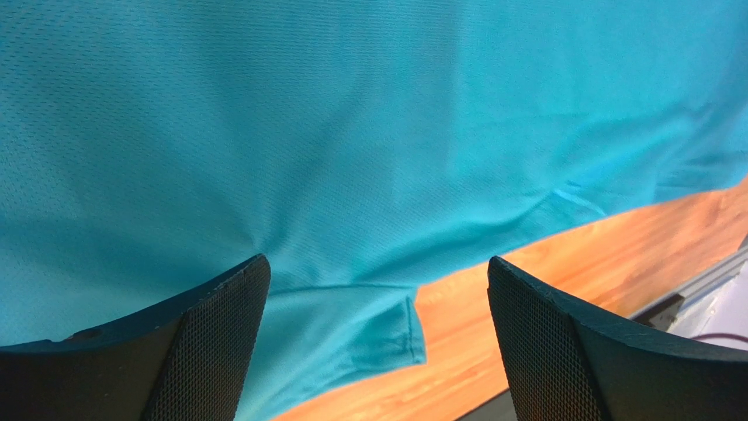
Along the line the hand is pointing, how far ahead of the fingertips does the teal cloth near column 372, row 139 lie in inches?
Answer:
1.9
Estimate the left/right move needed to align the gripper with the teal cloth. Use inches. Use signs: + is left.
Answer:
0.1
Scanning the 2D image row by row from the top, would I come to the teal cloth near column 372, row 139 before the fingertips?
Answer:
yes
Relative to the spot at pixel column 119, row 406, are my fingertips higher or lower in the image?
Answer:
higher
